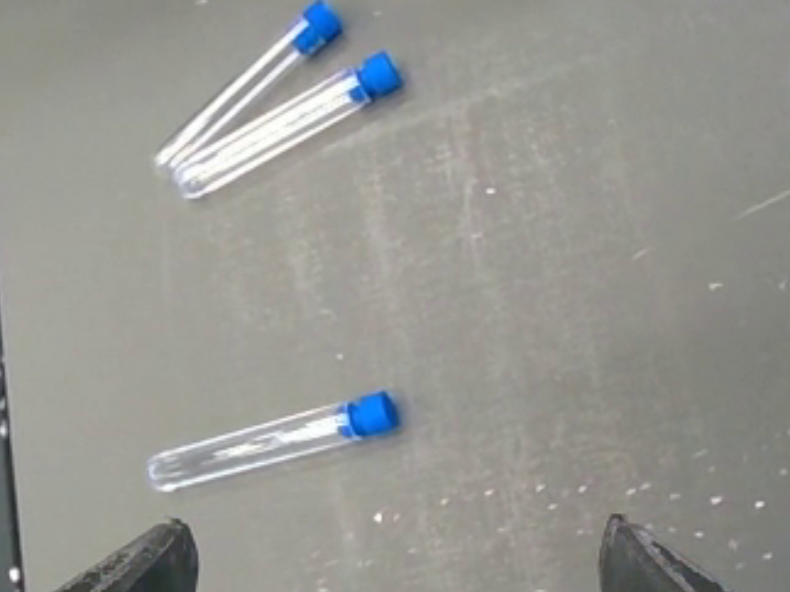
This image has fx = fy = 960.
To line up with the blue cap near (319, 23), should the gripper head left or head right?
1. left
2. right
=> 1.
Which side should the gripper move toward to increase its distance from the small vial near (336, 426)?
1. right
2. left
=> 1.
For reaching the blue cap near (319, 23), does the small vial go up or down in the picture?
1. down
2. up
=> 2.
